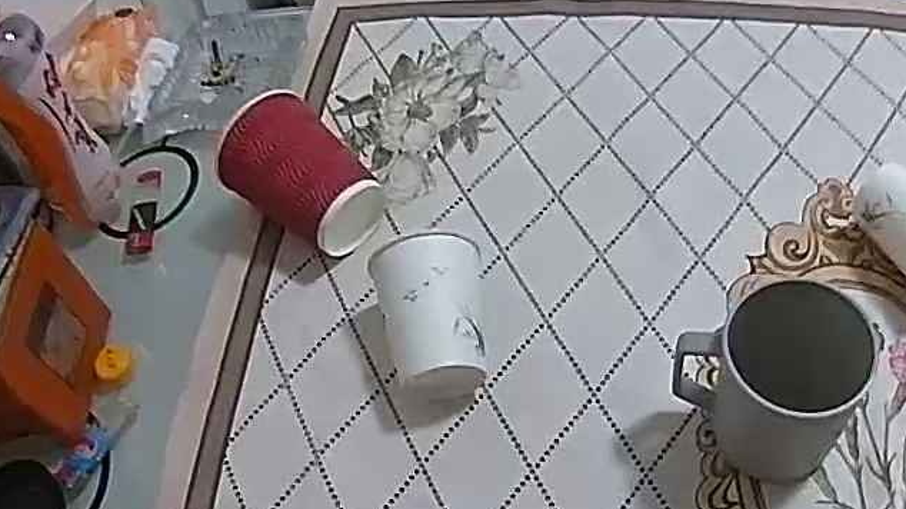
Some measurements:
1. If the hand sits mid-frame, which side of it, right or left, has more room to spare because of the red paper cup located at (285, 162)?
Right
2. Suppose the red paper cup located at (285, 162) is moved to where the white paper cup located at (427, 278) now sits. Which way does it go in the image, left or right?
Right
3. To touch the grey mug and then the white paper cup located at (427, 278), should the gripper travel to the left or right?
Left
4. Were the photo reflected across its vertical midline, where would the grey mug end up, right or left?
Left
